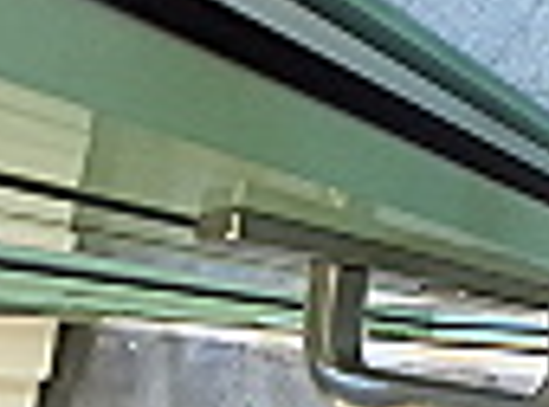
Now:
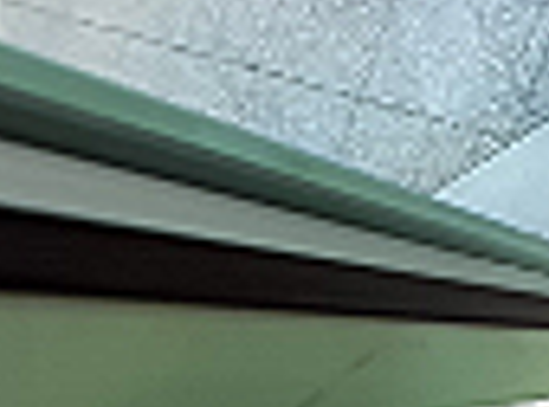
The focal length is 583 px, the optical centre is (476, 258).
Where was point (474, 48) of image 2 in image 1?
out of view
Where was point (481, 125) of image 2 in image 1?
out of view
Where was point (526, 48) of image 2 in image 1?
out of view
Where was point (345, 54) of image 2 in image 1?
out of view
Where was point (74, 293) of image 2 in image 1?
on the gripper
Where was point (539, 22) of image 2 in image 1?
out of view
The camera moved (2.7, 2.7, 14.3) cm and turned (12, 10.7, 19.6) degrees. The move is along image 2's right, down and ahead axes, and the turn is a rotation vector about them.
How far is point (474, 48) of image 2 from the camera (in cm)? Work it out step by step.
Same point in image 1: out of view, so can't triangulate
Depth by eye ≈ 114.6 cm
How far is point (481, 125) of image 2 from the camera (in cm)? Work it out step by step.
Same point in image 1: out of view, so can't triangulate
Depth by eye ≈ 115.6 cm
